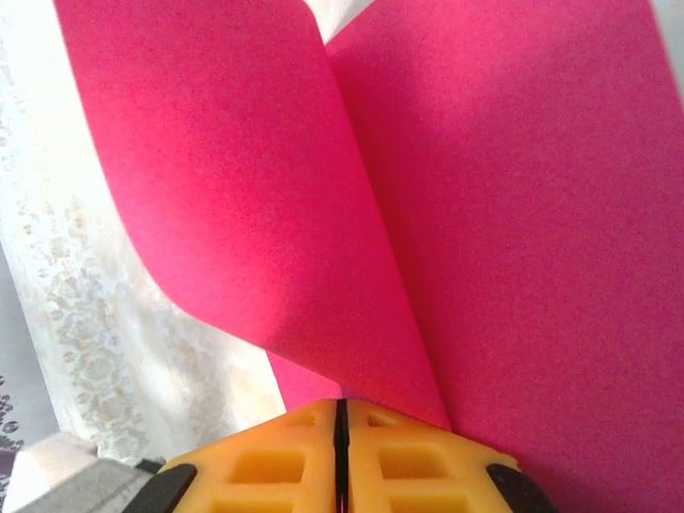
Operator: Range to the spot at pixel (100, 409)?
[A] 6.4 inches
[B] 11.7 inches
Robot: B
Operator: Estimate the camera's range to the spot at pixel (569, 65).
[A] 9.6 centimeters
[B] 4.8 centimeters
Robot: B
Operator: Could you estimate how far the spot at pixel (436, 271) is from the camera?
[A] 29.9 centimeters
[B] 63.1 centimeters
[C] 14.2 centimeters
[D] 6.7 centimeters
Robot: D
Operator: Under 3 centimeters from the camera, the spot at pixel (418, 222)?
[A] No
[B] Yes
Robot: A
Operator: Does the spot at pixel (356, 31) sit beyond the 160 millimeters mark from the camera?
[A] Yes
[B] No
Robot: B
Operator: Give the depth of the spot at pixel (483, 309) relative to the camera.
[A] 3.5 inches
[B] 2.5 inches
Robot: B
